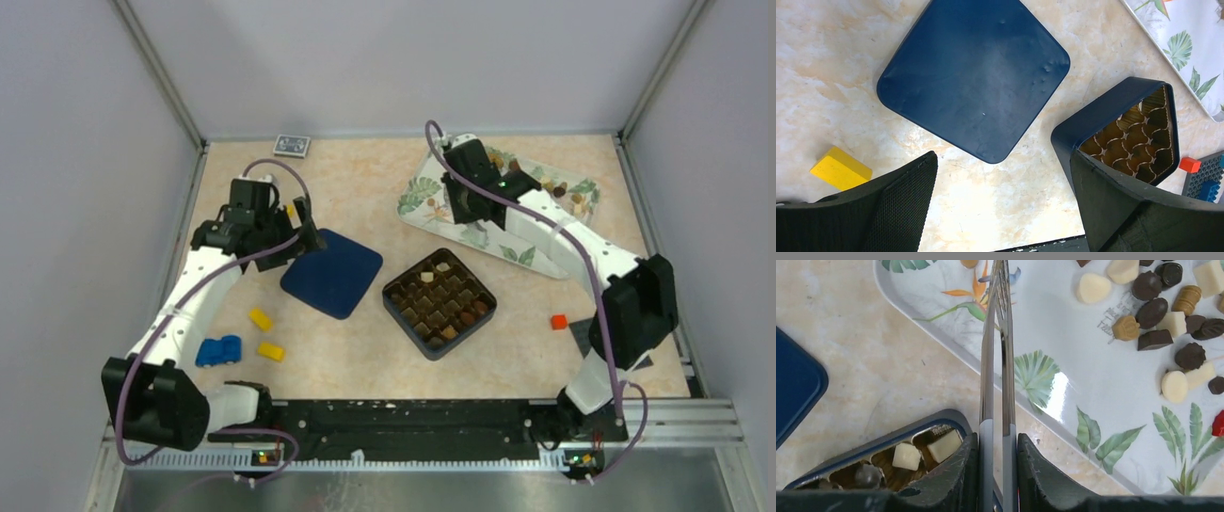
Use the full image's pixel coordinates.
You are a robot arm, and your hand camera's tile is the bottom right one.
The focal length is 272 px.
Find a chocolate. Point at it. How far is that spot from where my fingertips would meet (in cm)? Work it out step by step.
Where the fingertips would meet: at (1000, 439), depth ≈ 14.9 cm
Chocolate: at (1174, 318), depth ≈ 28.3 cm
Forward = object depth - fingertip depth = 28.3 - 14.9 = 13.4 cm
Right of the fingertips ≈ 18.0 cm
Down from the fingertips ≈ -10.8 cm
Straight-line distance = sqrt(forward^2 + right^2 + down^2) = sqrt(13.4^2 + 18.0^2 + (-10.8)^2) = 24.9 cm
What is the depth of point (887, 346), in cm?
28.8
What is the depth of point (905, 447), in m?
0.282
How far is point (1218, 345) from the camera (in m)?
0.321
